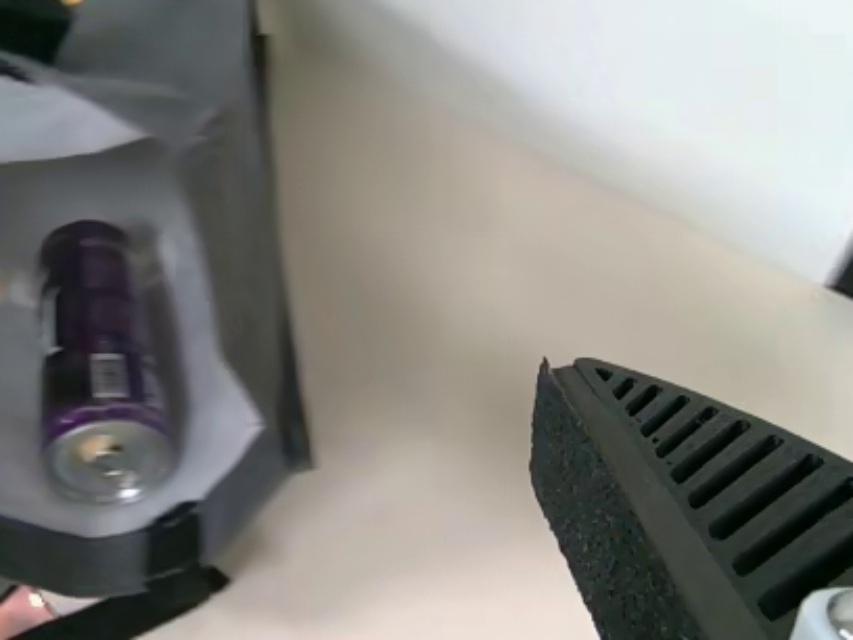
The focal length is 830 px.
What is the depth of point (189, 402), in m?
0.388
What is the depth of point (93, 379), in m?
0.356
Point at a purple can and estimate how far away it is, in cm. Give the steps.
Pixel: (103, 408)
Edge pixels: (42, 375), (150, 351)
Size in pixels = √((150 − 42)² + (375 − 351)²) = 111 px
True size ≈ 4.9 cm
Depth = focal length × true size / size in pixels = 830 × 4.9 / 111 = 36.6 cm
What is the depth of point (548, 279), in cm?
45.0
